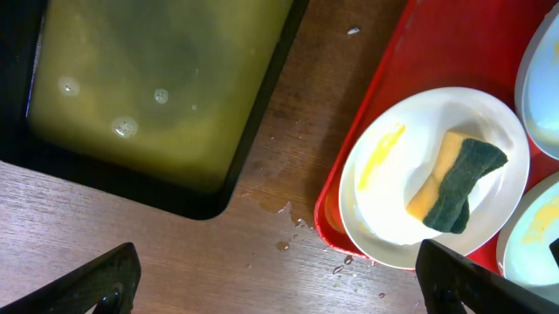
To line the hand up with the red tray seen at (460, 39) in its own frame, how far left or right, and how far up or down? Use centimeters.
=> 15.9 centimeters to the right / 5.7 centimeters up.
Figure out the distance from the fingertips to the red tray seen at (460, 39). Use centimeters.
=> 26.1 centimeters.
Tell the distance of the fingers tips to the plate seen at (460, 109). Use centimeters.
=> 25.4 centimeters.
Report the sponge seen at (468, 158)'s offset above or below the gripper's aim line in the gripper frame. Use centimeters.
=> 3.9 centimeters down.
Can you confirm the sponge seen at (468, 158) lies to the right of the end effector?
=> Yep.
